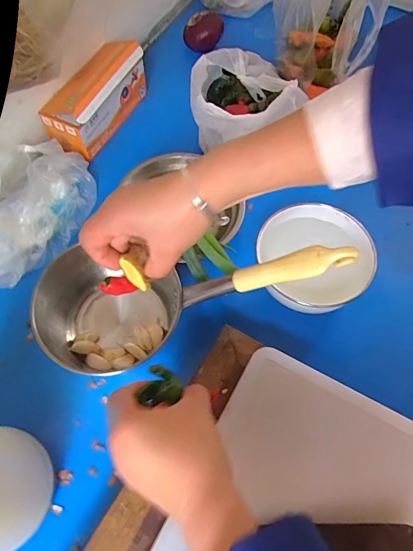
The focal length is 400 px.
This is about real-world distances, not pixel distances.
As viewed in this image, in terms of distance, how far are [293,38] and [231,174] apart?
46.6cm

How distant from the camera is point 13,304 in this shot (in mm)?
515

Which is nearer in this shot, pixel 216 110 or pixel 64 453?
pixel 64 453

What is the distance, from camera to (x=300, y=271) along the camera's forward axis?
372 mm

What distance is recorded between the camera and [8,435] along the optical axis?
1.256ft

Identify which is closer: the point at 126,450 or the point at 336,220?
the point at 126,450

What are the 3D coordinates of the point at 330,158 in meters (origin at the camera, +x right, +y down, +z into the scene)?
(0.091, -0.086, 0.295)

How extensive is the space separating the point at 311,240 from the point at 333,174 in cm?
23.0

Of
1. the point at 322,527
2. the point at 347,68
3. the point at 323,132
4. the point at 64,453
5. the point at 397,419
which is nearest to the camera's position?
the point at 323,132

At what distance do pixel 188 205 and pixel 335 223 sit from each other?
26.1cm

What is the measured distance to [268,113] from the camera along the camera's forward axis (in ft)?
1.632

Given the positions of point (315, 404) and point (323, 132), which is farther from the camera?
point (315, 404)

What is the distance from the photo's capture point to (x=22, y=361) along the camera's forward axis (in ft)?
1.619

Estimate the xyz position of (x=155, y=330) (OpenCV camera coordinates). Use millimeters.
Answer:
(-64, 69, 500)

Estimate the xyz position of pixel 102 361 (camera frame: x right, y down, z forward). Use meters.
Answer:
(-0.122, 0.101, 0.471)

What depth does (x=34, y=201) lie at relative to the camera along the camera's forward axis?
20.74 inches

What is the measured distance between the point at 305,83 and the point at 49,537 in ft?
2.266

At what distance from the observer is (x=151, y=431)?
0.289m

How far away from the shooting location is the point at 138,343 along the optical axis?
48.9 cm

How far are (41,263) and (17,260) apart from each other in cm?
3.3

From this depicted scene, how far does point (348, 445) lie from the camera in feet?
1.279

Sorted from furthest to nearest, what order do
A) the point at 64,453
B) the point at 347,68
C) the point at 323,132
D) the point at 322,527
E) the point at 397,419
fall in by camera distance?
the point at 347,68 > the point at 64,453 > the point at 397,419 > the point at 322,527 > the point at 323,132

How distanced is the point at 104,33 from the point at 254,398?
59.9 centimetres
